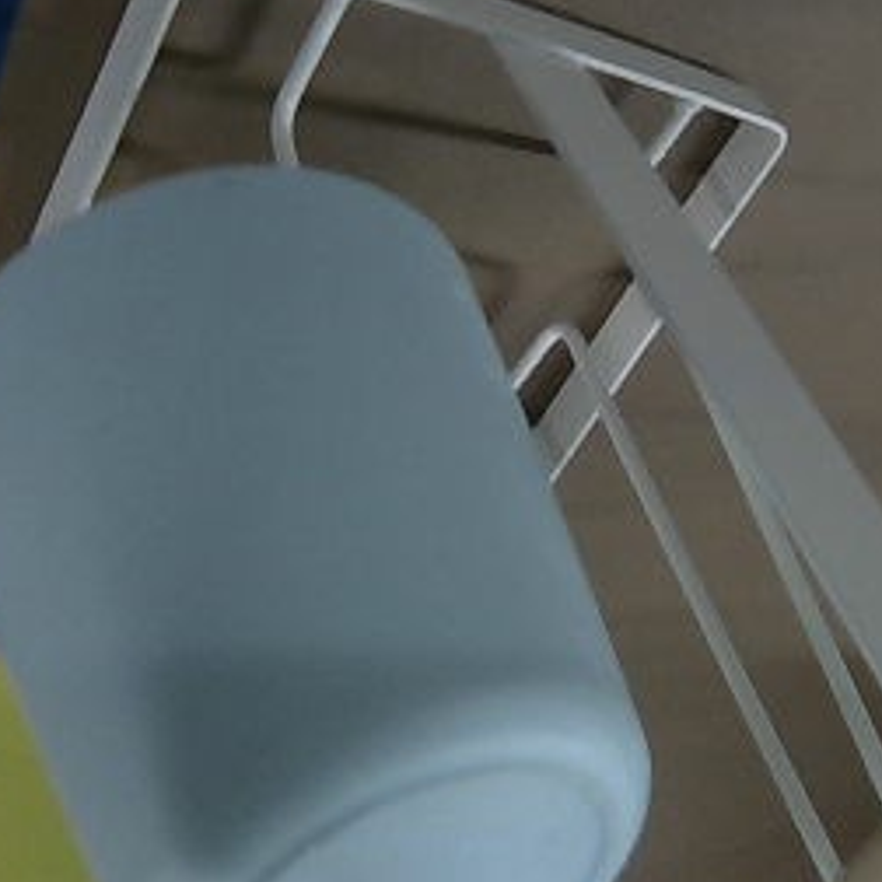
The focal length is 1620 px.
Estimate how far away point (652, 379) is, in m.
0.38
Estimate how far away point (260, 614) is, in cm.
16.2
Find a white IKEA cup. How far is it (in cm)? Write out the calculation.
Position in the image: (239, 467)
Endpoints: (27, 712), (546, 494)
Apparent span = sqrt((546 - 27)**2 + (712 - 494)**2) = 563 px
True span ~ 6.0 cm
Distance = focal length * true span / apparent span = 1620 * 6.0 / 563 = 17.3 cm
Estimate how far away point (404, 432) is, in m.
0.18
